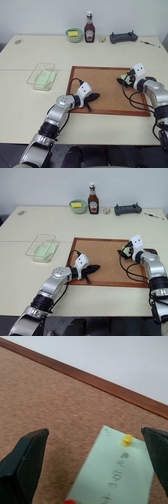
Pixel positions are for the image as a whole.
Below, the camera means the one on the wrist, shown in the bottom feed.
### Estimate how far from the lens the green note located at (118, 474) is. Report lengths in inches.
Its depth is about 4.1 in.

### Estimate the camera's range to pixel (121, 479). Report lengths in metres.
0.101 m, roughly.

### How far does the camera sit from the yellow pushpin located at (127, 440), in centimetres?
That's 11.1 cm.

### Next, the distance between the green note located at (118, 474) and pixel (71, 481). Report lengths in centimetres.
3.5 cm or so.

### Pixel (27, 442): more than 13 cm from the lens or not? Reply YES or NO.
NO

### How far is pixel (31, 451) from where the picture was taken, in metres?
I'd estimate 0.069 m.

